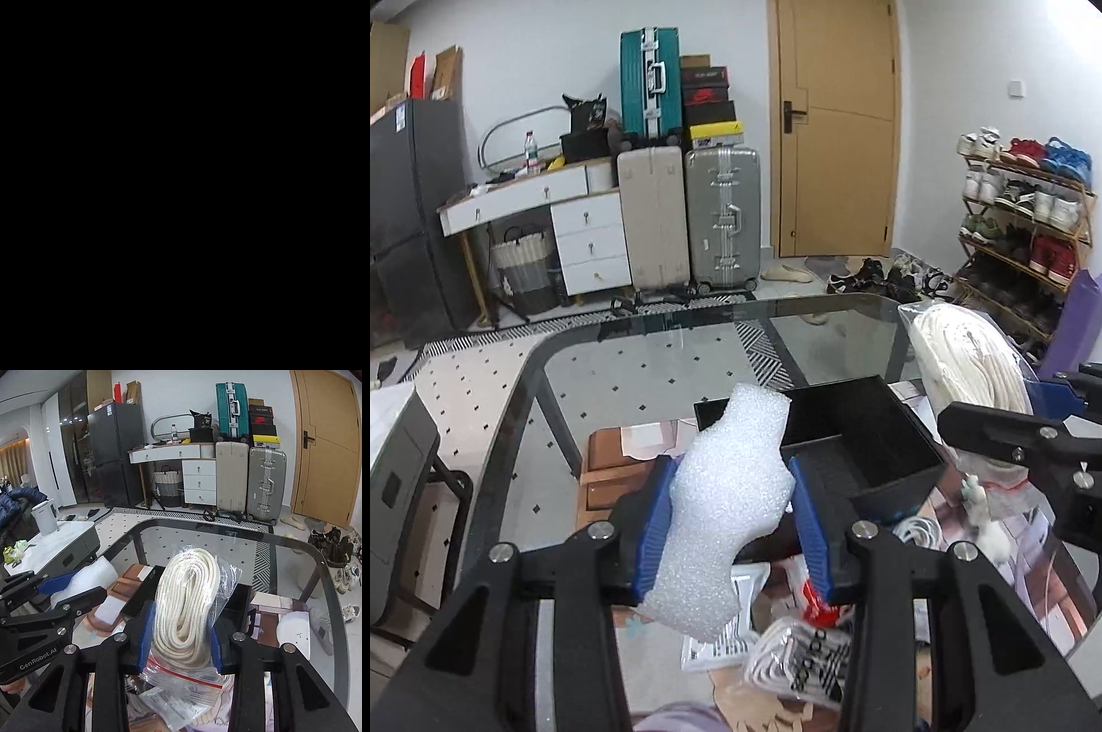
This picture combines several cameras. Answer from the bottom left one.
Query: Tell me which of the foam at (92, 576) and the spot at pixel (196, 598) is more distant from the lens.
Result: The foam at (92, 576)
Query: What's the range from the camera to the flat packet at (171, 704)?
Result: 14.8 cm
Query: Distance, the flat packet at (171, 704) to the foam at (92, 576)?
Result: 18.2 cm
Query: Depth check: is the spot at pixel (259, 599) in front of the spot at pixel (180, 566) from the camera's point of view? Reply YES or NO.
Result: NO
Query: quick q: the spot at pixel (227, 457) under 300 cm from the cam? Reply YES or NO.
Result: YES
